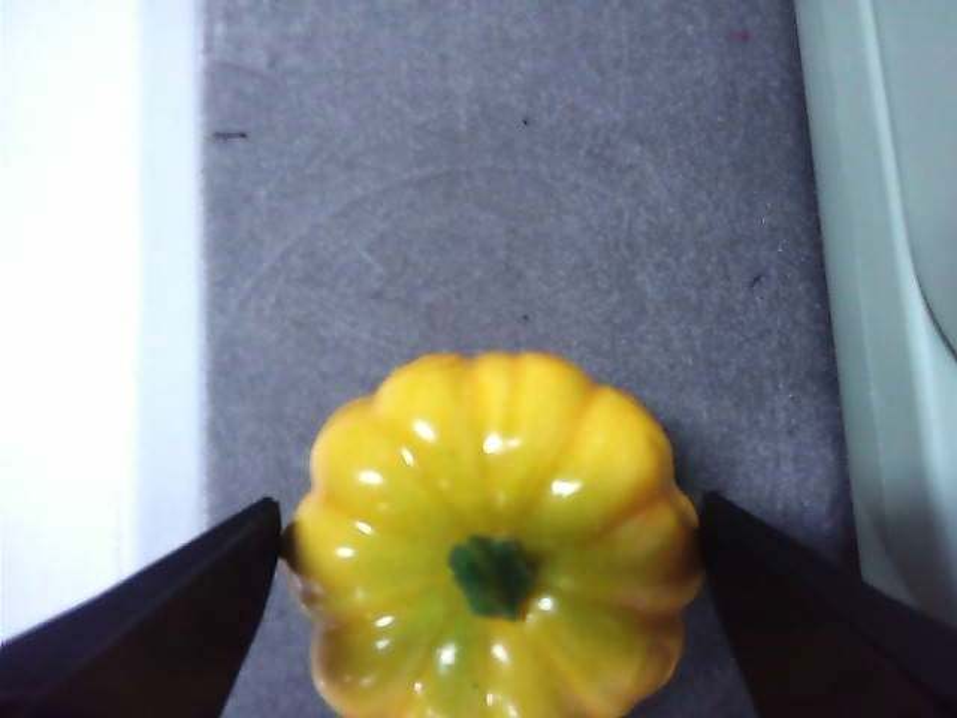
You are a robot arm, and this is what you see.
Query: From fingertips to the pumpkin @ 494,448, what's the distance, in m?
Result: 0.024
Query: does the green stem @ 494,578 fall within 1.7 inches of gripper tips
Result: Yes
